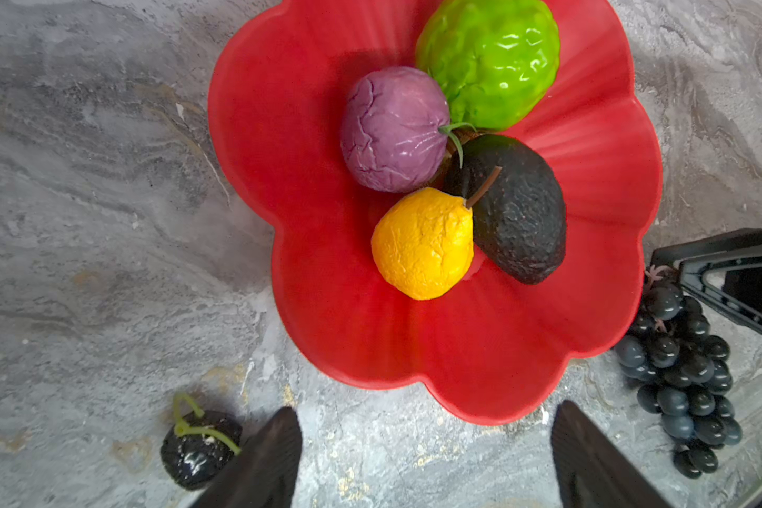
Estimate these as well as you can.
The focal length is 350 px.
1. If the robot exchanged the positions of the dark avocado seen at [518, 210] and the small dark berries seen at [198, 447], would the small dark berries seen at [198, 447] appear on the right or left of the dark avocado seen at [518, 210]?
right
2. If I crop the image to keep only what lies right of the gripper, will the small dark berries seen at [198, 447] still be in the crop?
no
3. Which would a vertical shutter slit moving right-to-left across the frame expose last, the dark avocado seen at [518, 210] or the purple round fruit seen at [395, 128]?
the purple round fruit
